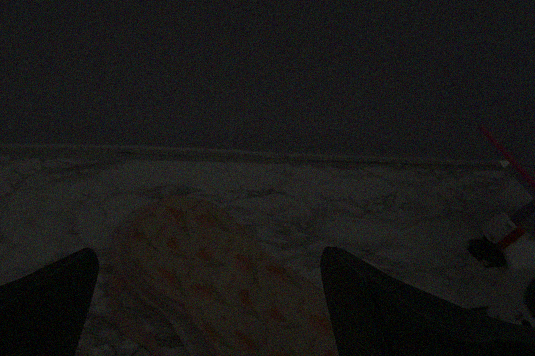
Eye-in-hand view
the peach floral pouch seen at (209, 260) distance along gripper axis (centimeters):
17.8
